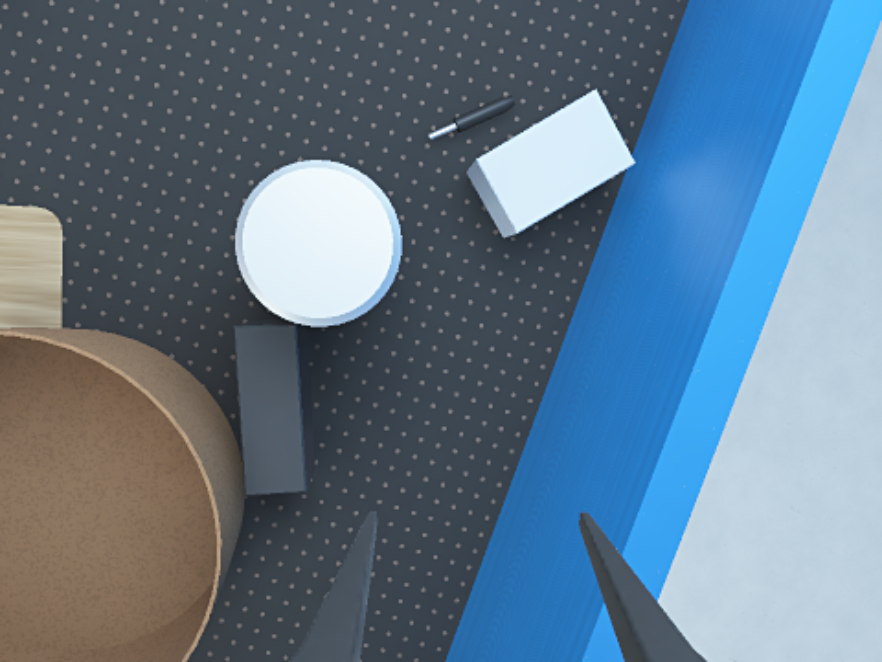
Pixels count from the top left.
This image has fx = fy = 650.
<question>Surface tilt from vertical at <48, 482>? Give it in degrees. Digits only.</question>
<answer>90</answer>
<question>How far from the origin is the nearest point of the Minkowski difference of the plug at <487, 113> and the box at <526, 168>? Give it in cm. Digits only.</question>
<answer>1.9</answer>
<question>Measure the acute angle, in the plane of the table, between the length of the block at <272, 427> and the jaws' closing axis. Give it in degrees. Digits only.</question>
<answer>87</answer>
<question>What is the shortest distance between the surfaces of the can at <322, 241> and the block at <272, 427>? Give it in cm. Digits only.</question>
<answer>0.7</answer>
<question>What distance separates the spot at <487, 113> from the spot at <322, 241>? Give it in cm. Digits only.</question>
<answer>15.8</answer>
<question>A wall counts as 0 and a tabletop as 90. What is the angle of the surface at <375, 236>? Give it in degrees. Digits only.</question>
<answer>90</answer>
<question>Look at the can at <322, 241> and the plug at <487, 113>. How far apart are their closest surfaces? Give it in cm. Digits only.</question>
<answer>5.2</answer>
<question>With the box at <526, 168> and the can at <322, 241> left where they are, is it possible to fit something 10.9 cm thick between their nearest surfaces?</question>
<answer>No.</answer>
